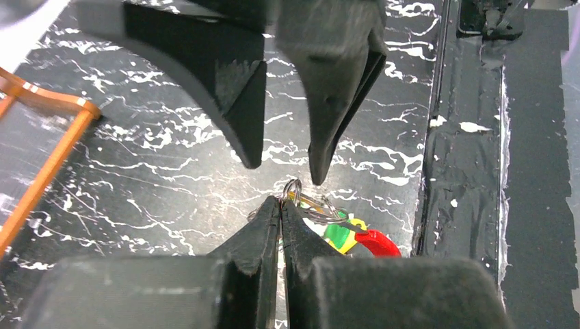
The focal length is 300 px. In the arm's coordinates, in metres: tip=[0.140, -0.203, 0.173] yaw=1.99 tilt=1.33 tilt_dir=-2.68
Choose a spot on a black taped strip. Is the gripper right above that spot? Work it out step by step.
Black taped strip: pixel (540, 281)
Where the gripper would land: (311, 255)
Error right in the image ≈ 0.191 m
Error up in the image ≈ -0.027 m
Image right, in the arm's axes = (cos(yaw), sin(yaw)) = (cos(1.99), sin(1.99)) = (-0.407, 0.913)
Image up, in the arm's axes = (-sin(yaw), cos(yaw)) = (-0.913, -0.407)
Move = error right × image right + error up × image up = 0.191 × (-0.407, 0.913) + (-0.027) × (-0.913, -0.407) = (-0.053, 0.185) m
New position = tip + move = (0.140, -0.203) + (-0.053, 0.185) = (0.087, -0.018) m
Distance to move = √((-0.053)² + 0.185²) = 0.192 m
Lined up (within 0.02 m)? 0.192 ≥ 0.02, so no
